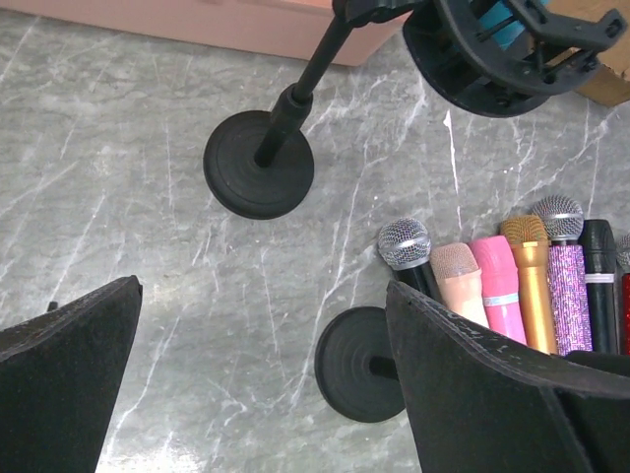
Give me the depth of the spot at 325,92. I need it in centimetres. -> roughly 46.3 centimetres
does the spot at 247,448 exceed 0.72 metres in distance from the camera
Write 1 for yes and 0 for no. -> 0
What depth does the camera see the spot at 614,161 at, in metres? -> roughly 0.577 metres
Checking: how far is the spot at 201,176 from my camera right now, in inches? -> roughly 16.0 inches
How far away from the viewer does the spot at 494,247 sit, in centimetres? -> roughly 44.8 centimetres
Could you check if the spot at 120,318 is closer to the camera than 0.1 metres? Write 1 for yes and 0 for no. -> 0
